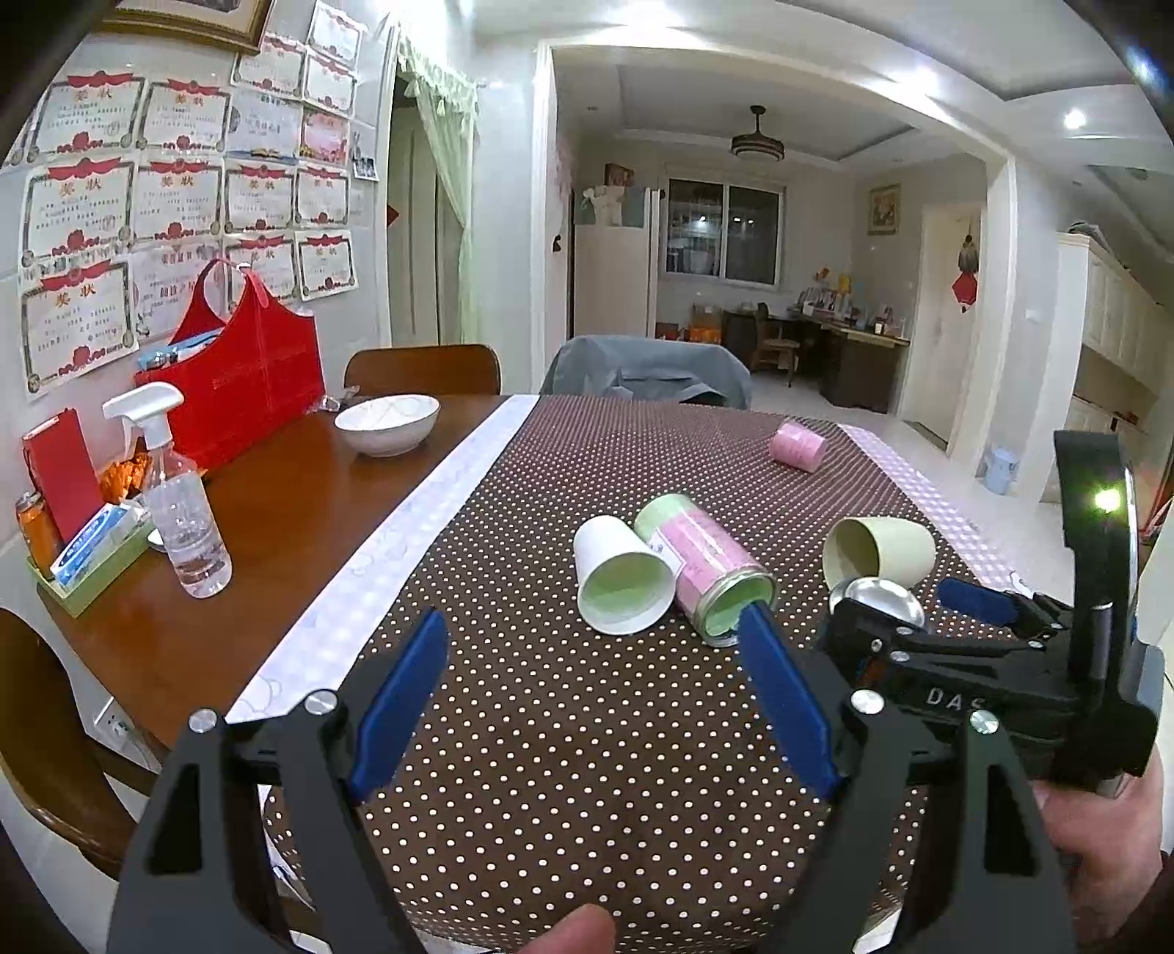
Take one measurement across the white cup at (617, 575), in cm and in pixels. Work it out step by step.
Physical size ≈ 7.0 cm
Opposite edges: (580, 614), (647, 545)
Size in the image = sqrt((647 - 580)^2 + (614 - 545)^2) = 96 px
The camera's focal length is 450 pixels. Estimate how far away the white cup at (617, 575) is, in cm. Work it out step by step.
Distance = focal length * physical size / size in the image = 450 * 7.0 / 96 = 32.8 cm
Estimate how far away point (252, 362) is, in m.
0.634
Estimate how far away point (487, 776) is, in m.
0.218
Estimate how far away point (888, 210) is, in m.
3.071
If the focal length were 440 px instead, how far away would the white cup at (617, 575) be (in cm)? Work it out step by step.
Distance = focal length * physical size / size in the image = 440 * 7.0 / 96 = 32.1 cm
